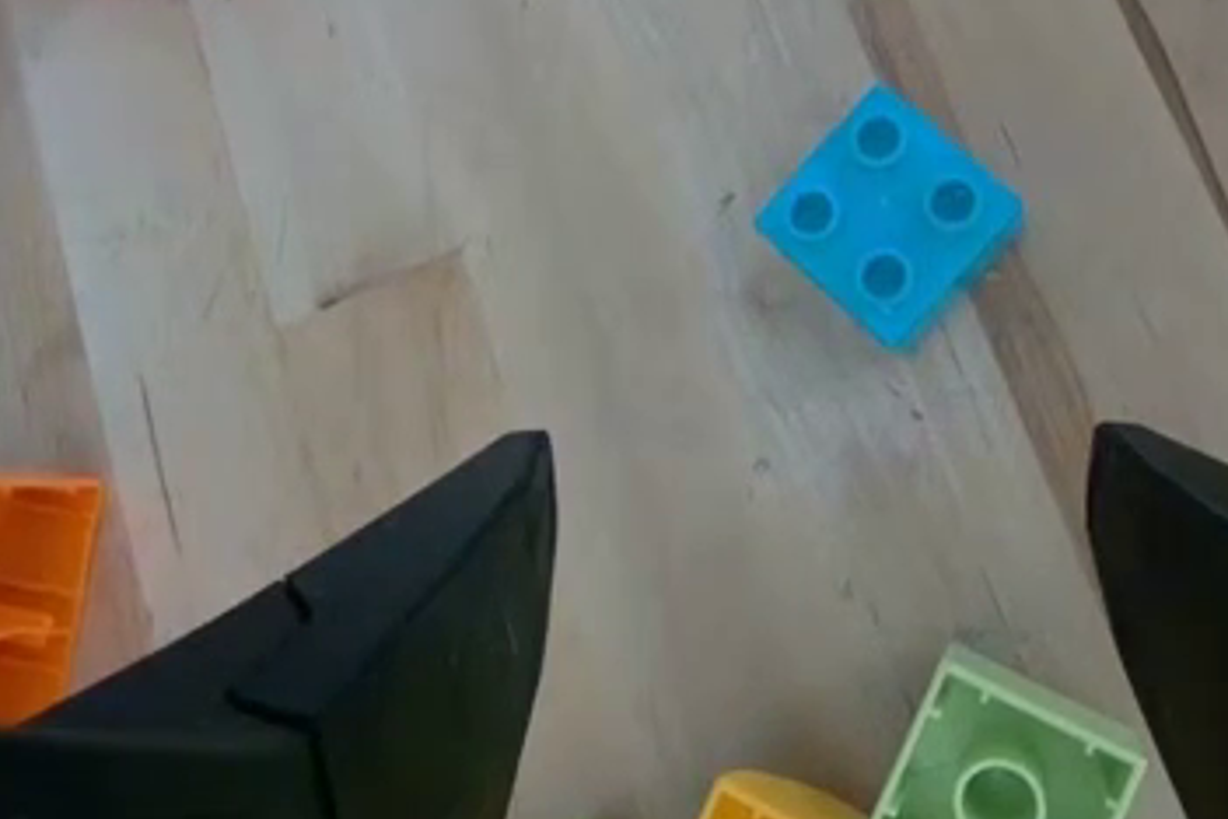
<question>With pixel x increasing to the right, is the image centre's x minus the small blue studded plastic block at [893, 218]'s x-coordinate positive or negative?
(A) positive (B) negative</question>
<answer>B</answer>
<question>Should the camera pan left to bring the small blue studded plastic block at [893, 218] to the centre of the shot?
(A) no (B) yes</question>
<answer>A</answer>
